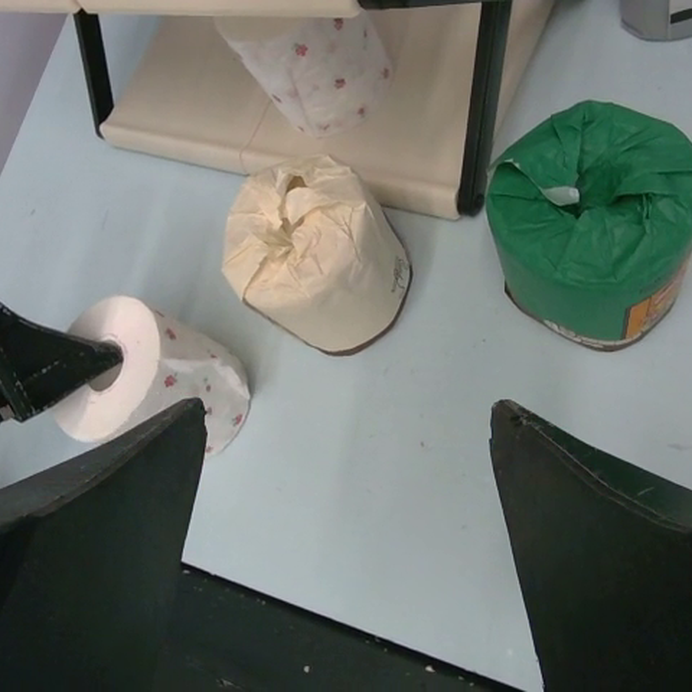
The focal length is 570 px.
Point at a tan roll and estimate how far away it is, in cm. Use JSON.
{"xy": [315, 253], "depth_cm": 35.3}
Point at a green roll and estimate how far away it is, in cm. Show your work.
Location: (596, 216)
Edge pixels: (488, 186), (689, 255)
Size in the image = √((689 - 488)² + (255 - 186)²) = 213 px
Real size ≈ 10.9 cm
Distance from the camera = focal length × real size / size in the image = 570 × 10.9 / 213 = 29.2 cm
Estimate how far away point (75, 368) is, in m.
0.38
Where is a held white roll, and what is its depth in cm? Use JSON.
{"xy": [163, 368], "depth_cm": 38.7}
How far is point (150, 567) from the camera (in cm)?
11.0
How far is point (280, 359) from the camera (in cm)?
47.7
